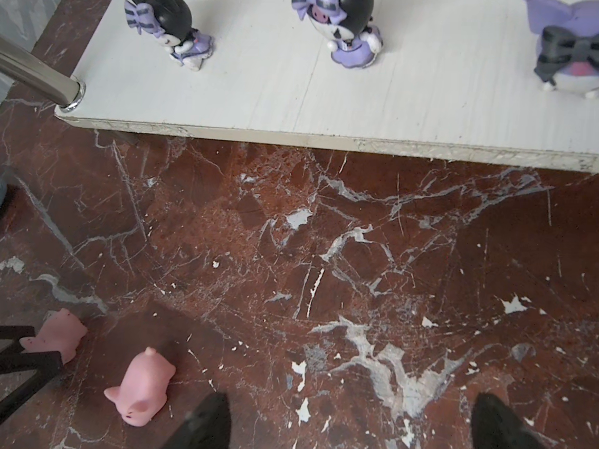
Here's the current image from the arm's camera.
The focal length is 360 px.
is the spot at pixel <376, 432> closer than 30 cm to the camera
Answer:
yes
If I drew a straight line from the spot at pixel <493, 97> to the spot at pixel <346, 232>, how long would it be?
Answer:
12.8 cm
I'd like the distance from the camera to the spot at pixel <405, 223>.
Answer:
23.7 cm
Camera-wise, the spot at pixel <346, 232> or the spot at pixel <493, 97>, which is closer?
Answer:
the spot at pixel <493, 97>
